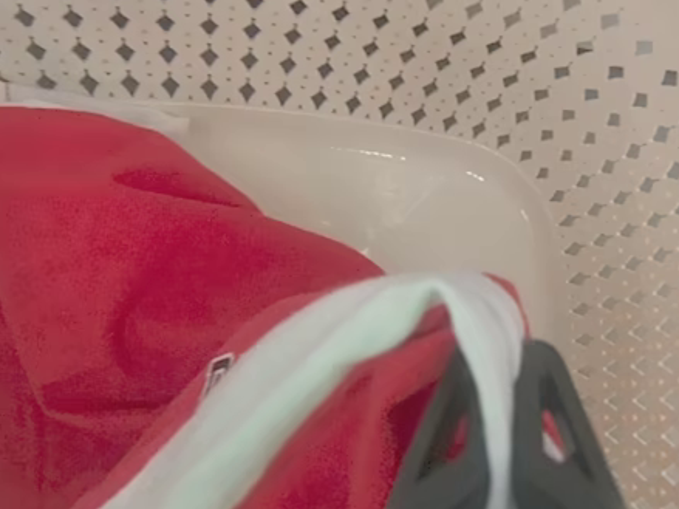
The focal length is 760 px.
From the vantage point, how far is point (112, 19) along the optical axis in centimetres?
21.1

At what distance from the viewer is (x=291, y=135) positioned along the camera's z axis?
0.272 meters

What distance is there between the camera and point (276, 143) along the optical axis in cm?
27.4

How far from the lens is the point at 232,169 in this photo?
273mm

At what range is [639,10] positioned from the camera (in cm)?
17.9

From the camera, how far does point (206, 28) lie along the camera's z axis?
215mm

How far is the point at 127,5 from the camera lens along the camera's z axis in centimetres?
20.5

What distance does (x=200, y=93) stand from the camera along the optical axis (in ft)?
0.810
